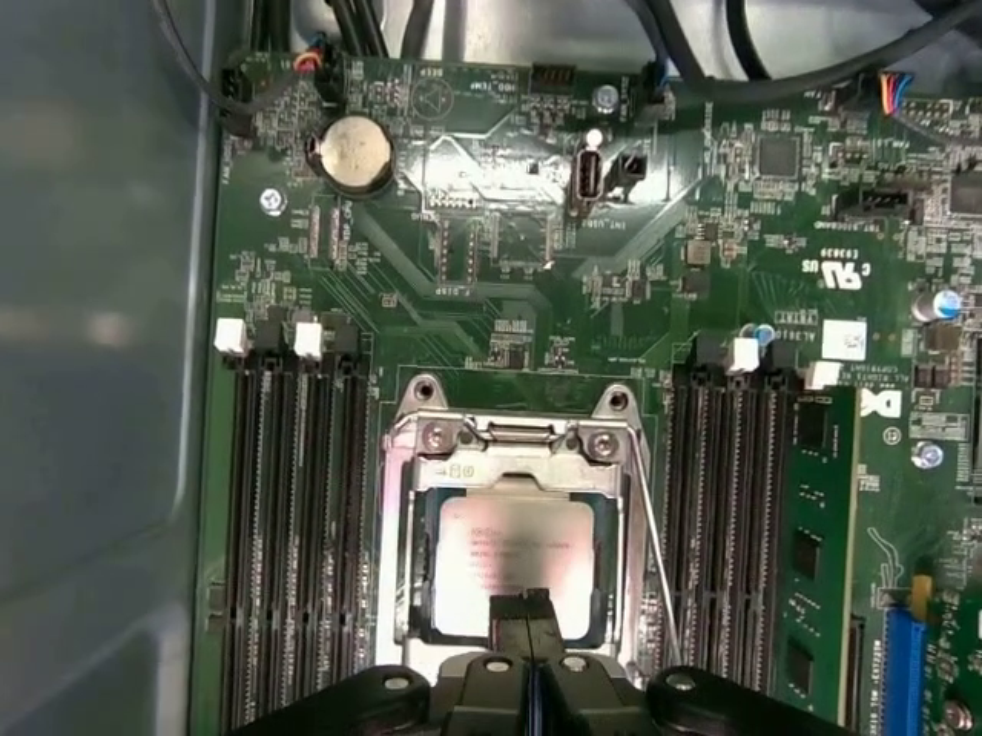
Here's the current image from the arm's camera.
In order to be centred horizontally, the chip at pixel (778, 157) would have to be shifted to the left.
The green circuit board at pixel (465, 275) is the target; the vertical direction the chip at pixel (778, 157) needs to travel in the image is down.
If the green circuit board at pixel (465, 275) were picked up and set down at the chip at pixel (778, 157), it would have traveled across the image to the right.
